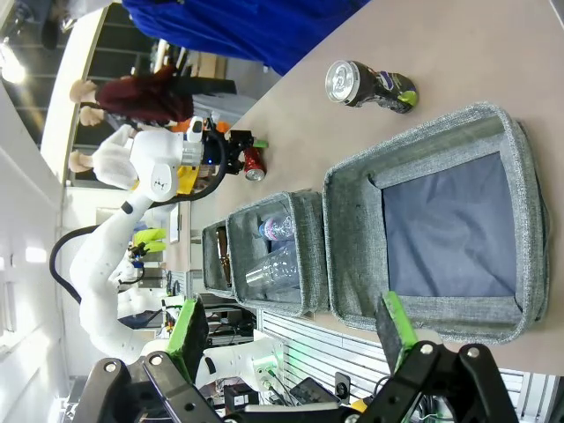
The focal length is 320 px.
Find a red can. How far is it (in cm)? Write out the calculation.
Pixel: (256, 171)
Edges: (255, 147), (255, 180)
Span in pixels = 180 - 147 = 33 px
True span ≈ 8.9 cm
Depth = focal length * true span / span in pixels = 320 * 8.9 / 33 = 86.3 cm
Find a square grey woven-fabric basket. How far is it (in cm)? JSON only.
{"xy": [480, 129], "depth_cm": 29.2}
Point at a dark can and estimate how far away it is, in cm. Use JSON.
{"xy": [353, 84], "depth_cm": 34.9}
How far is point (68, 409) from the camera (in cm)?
305.2
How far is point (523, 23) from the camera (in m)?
0.244
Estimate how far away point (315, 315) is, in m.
0.612
